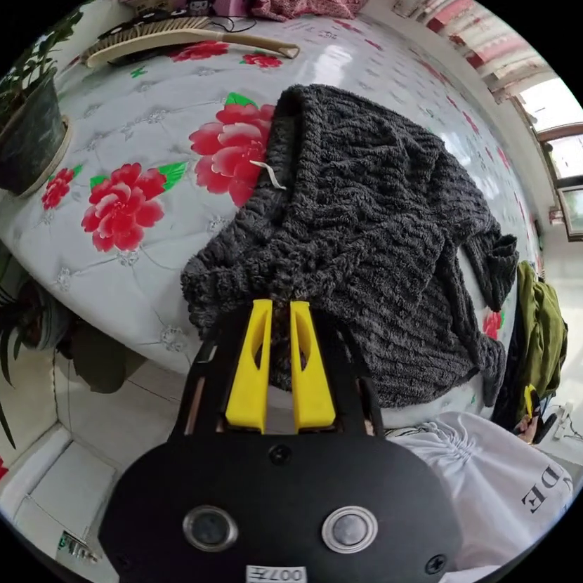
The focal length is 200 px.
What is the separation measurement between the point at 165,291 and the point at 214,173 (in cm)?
16.1

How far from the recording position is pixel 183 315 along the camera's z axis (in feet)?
0.669

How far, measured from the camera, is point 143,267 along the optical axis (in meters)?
0.193

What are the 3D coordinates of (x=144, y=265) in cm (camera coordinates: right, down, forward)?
(-17.3, -3.3, 19.3)

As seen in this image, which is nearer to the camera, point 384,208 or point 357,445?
point 357,445

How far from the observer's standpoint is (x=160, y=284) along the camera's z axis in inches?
7.81

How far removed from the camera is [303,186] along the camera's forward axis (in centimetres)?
21.3

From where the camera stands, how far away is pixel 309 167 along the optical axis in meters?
0.215

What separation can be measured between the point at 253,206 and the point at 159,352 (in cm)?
20.4

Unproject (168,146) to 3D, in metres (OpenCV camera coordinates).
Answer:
(-0.169, -0.205, 0.200)

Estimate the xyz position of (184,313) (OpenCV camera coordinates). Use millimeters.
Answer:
(-122, 24, 204)

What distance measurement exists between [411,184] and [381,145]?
78mm

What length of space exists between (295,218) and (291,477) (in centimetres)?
21.4

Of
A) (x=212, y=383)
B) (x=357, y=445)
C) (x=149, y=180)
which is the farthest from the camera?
(x=149, y=180)

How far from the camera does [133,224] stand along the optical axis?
190 mm

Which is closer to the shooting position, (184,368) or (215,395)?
(215,395)

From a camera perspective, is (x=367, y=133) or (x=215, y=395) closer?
(x=215, y=395)

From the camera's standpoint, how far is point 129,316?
185 millimetres

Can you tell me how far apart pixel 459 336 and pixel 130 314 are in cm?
52.7

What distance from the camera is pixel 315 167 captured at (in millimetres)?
219

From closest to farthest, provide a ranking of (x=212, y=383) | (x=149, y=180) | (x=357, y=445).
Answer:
(x=357, y=445) < (x=212, y=383) < (x=149, y=180)

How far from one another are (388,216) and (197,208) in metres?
0.243

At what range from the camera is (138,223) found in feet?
0.631
